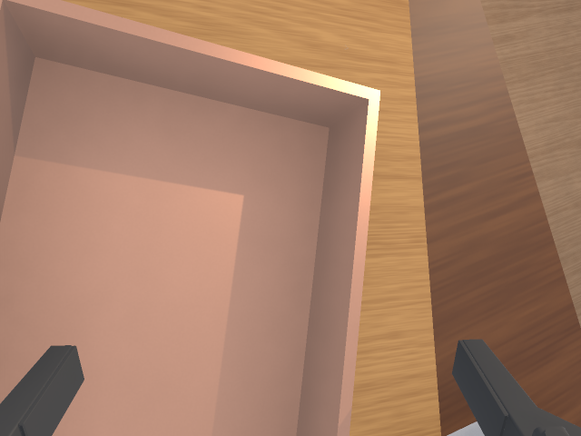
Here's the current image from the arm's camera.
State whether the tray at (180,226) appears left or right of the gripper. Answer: Left
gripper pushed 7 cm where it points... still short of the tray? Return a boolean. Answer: False
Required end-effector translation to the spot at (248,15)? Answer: 0.9 cm to the left, 9.7 cm up, 9.4 cm forward
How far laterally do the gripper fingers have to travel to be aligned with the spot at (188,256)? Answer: 3.0 cm to the left
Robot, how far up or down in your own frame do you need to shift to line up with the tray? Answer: 2.4 cm up
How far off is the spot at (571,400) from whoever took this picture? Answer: About 21.0 cm
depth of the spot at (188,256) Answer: About 15.1 cm
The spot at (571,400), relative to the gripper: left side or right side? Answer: Right
